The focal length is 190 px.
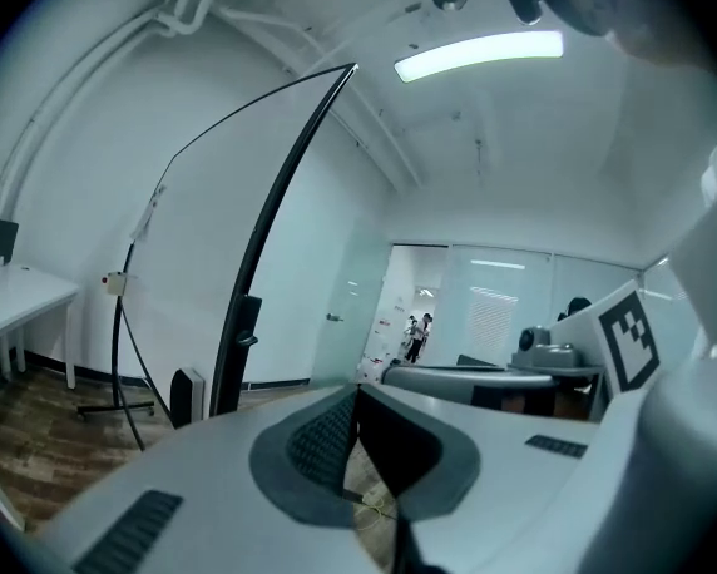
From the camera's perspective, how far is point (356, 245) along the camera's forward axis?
8.458ft

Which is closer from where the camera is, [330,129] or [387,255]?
[330,129]

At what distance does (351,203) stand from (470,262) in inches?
67.76

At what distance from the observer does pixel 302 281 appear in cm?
206.3

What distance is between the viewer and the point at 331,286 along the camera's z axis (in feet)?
7.754

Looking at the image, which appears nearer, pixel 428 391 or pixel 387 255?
pixel 428 391

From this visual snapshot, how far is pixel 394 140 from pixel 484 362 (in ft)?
9.460

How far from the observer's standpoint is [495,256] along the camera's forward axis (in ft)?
6.669

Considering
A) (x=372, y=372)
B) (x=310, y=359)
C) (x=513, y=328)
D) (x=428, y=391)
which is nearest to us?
(x=428, y=391)

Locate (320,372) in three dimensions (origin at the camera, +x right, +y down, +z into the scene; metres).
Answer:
(-0.523, 1.185, 2.430)

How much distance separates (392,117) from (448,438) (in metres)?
2.980

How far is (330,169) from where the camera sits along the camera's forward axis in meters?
2.088

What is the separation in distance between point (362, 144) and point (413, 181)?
1.098 m

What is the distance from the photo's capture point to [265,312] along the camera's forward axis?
1.797 metres

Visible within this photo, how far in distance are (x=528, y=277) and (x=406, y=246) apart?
1.686 m

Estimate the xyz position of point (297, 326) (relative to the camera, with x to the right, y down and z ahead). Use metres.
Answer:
(-0.703, 0.458, 2.096)

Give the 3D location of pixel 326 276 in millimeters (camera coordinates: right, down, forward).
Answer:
(-392, -132, 2292)

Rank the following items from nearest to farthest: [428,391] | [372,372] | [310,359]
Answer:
1. [428,391]
2. [310,359]
3. [372,372]

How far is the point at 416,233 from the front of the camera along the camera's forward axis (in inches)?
105.52

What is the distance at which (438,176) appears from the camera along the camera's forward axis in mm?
2700

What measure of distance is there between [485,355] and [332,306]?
1936 millimetres

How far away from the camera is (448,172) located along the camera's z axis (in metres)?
2.564

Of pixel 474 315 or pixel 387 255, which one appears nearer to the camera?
pixel 474 315
